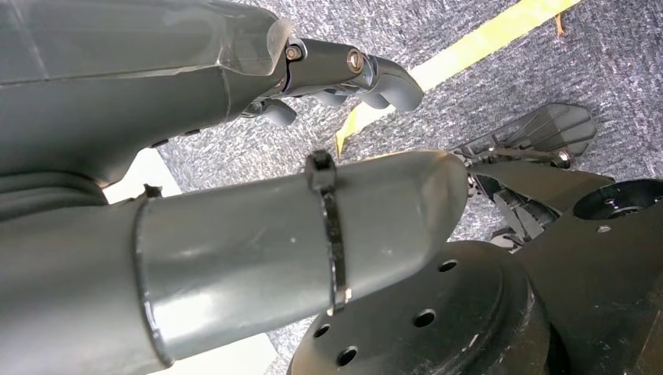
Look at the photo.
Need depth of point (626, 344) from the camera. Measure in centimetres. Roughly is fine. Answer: 12 centimetres
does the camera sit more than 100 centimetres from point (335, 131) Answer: no
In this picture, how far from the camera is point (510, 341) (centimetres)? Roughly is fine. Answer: 11 centimetres
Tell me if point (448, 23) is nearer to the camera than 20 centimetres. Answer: no
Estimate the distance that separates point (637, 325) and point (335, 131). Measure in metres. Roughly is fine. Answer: 0.63 metres
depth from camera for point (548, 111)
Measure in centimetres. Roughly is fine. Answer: 51 centimetres
